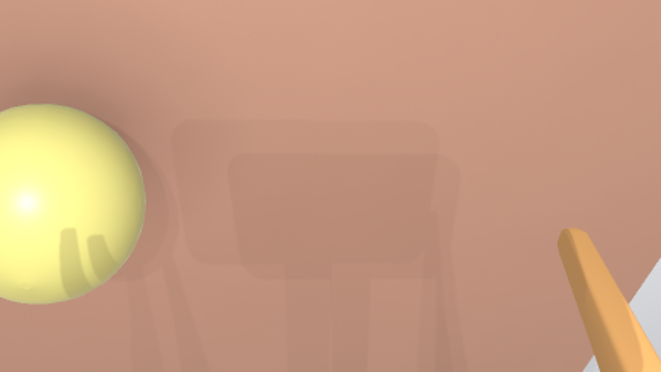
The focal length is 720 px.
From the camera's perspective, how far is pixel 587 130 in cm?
24.2

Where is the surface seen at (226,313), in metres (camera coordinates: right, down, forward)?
(-0.044, 0.053, 0.302)

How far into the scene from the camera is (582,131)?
24.2 centimetres

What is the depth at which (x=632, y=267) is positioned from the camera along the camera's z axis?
304mm

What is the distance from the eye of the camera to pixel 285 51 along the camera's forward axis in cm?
20.5

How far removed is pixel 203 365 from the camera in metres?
0.332

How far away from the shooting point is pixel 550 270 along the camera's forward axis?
30.0 cm

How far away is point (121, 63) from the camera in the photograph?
202 mm

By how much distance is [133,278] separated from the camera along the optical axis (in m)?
0.278

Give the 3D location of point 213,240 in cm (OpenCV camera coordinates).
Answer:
(-4.3, 2.0, 26.5)

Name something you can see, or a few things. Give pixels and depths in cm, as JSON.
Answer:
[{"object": "ball", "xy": [41, 203], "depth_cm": 17.4}]
